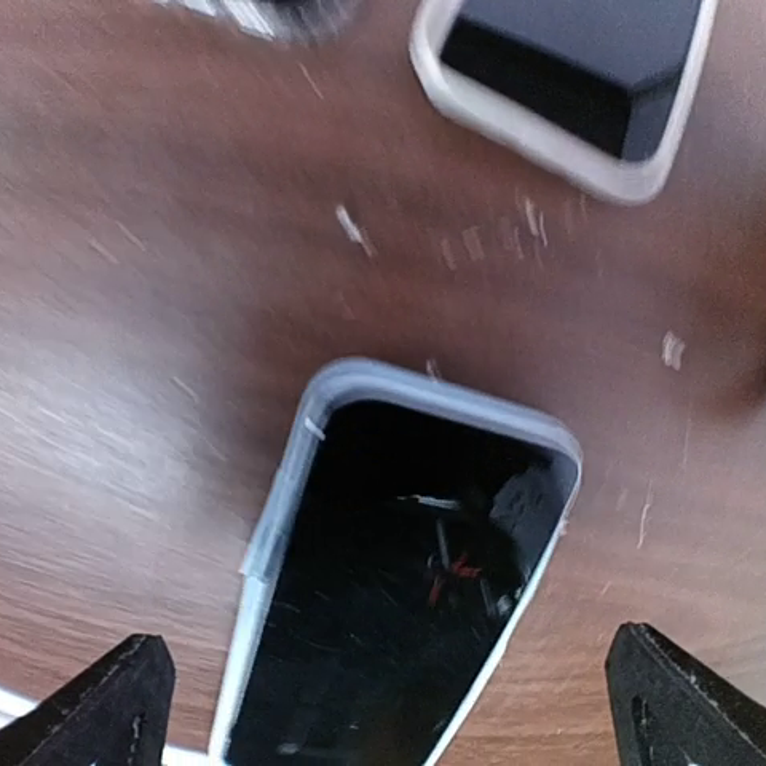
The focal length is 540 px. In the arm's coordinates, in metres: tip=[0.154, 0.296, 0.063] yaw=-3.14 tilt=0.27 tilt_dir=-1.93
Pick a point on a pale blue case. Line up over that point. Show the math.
Pale blue case: pixel (406, 575)
Where the gripper would land: (371, 560)
Offset right in the image ≈ 0.009 m
Offset up in the image ≈ -0.005 m
Image right, in the arm's axes = (cos(yaw), sin(yaw)) = (cos(-3.14), sin(-3.14)) = (-1.000, -0.002)
Image up, in the arm's axes = (-sin(yaw), cos(yaw)) = (0.002, -1.000)
Move = offset right * image right + offset up * image up = 0.009 * (-1.000, -0.002) + (-0.005) * (0.002, -1.000) = (-0.009, 0.005) m
Target = tip + move = (0.154, 0.296) + (-0.009, 0.005) = (0.145, 0.301) m
Length of the move = sqrt((-0.009)^2 + 0.005^2) = 0.010 m
Already lined up (within 0.02 m)? 0.010 < 0.02, so yes
